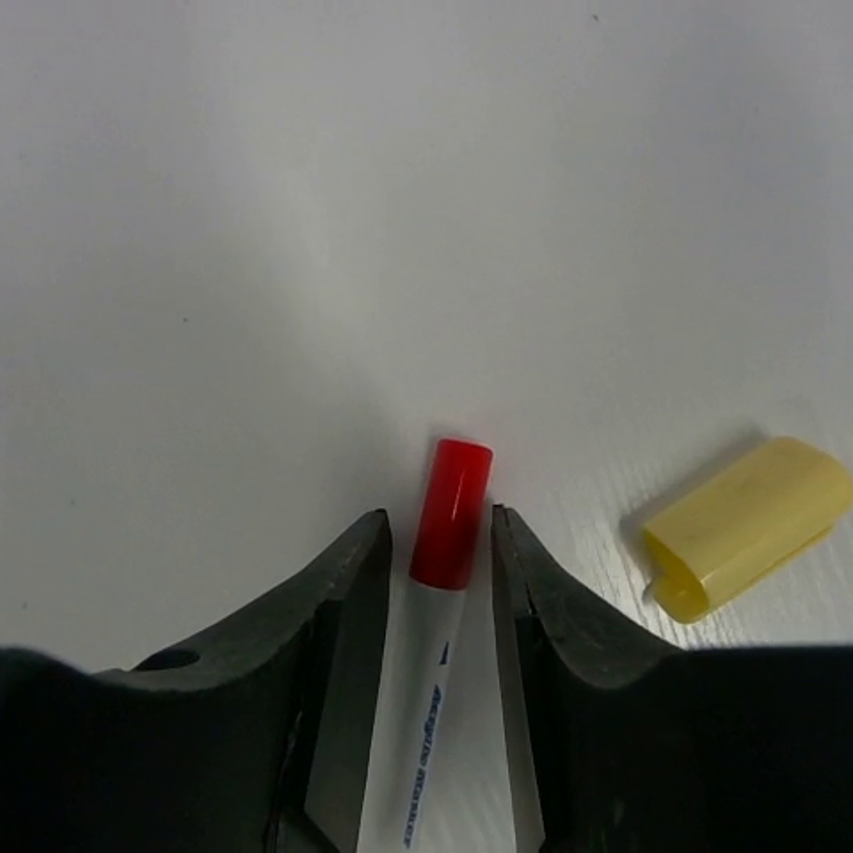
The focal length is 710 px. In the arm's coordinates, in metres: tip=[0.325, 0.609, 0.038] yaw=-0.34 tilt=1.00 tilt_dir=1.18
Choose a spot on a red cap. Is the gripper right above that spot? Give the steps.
Red cap: at (450, 512)
Spot straight below the gripper: (439, 522)
Offset right in the picture ~ 0.002 m
Offset up in the picture ~ 0.002 m
Picture right, in the arm's axes = (cos(yaw), sin(yaw)) = (cos(-0.34), sin(-0.34)) = (0.943, -0.333)
Picture up, in the arm's axes = (-sin(yaw), cos(yaw)) = (0.333, 0.943)
Move = offset right * picture right + offset up * picture up = 0.002 * (0.943, -0.333) + 0.002 * (0.333, 0.943) = (0.003, 0.001) m
New position = tip + move = (0.325, 0.609) + (0.003, 0.001) = (0.328, 0.610) m
Distance to move = sqrt(0.003**2 + 0.001**2) = 0.003 m
Lined up (within 0.02 m)? 0.003 < 0.02, so yes
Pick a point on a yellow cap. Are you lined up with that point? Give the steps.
Yellow cap: at (749, 525)
Spot straight below the gripper: (439, 522)
Offset right in the picture ~ 0.060 m
Offset up in the picture ~ -0.001 m
Picture right, in the arm's axes = (cos(yaw), sin(yaw)) = (cos(-0.34), sin(-0.34)) = (0.943, -0.333)
Picture up, in the arm's axes = (-sin(yaw), cos(yaw)) = (0.333, 0.943)
Move = offset right * picture right + offset up * picture up = 0.060 * (0.943, -0.333) + (-0.001) * (0.333, 0.943) = (0.056, -0.021) m
New position = tip + move = (0.325, 0.609) + (0.056, -0.021) = (0.381, 0.588) m
Distance to move = sqrt(0.056**2 + (-0.021)**2) = 0.060 m
Lined up (within 0.02 m)? 0.060 >= 0.02, so no
